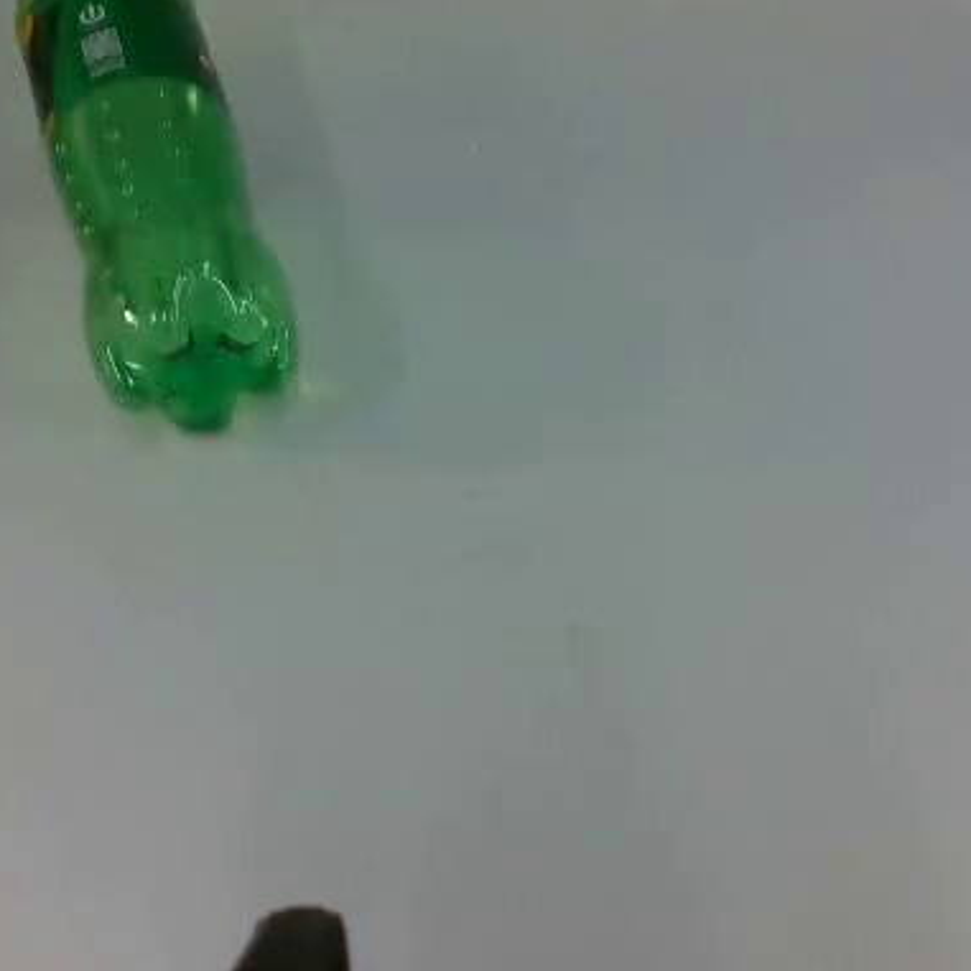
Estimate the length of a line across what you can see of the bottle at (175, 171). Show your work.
Real size ≈ 5.5 cm
Endpoints: (66, 196), (240, 157)
Apparent size = √((240 − 66)² + (196 − 157)²) = 178 px
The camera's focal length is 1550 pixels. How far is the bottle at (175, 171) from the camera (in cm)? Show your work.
Depth = focal length × real size / apparent size = 1550 × 5.5 / 178 = 47.9 cm
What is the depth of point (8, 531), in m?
0.456
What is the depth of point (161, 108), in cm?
47.3
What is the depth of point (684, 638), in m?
0.439
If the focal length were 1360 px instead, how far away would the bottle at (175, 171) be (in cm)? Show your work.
Depth = focal length × real size / apparent size = 1360 × 5.5 / 178 = 42.0 cm
